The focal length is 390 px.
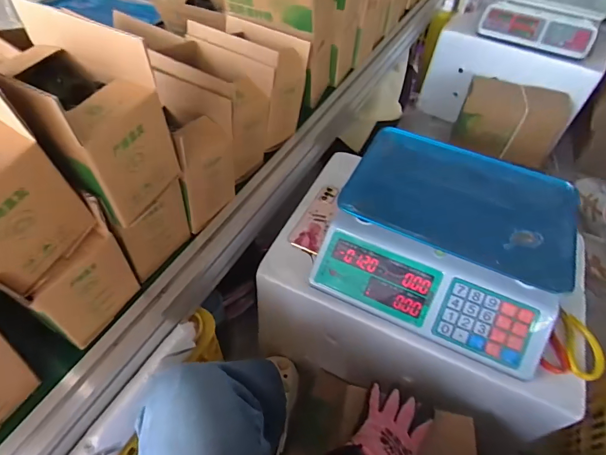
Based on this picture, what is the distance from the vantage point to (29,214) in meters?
0.335

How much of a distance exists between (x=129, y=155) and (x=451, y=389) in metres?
0.578

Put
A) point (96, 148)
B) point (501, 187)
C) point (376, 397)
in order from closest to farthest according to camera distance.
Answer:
1. point (96, 148)
2. point (376, 397)
3. point (501, 187)

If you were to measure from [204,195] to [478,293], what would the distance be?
41.4 cm

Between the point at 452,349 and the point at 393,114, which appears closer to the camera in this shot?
the point at 452,349

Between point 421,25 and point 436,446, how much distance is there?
1213 millimetres

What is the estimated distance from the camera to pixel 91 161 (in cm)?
35.1

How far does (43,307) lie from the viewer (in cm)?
38.9

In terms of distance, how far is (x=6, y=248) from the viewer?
0.332 meters

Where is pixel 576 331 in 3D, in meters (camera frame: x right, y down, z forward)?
(0.401, 0.152, 0.588)

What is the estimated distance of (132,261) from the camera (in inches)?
19.34

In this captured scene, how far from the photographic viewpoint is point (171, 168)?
1.522 feet

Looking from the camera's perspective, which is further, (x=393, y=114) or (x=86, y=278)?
(x=393, y=114)

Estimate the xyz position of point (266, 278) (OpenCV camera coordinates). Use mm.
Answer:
(-59, 84, 632)

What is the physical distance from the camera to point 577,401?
0.531 meters

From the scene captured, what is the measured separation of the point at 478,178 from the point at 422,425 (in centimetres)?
38.4

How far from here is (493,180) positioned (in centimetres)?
62.6

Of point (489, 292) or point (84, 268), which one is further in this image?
point (489, 292)

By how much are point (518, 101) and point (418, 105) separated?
1.272ft

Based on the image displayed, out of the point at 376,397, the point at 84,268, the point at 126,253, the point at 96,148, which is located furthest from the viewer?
the point at 376,397

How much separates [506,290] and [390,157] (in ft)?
0.909

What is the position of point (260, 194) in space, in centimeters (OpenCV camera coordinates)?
(-7.1, -5.6, 64.5)

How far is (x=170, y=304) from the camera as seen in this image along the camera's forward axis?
1.717 ft
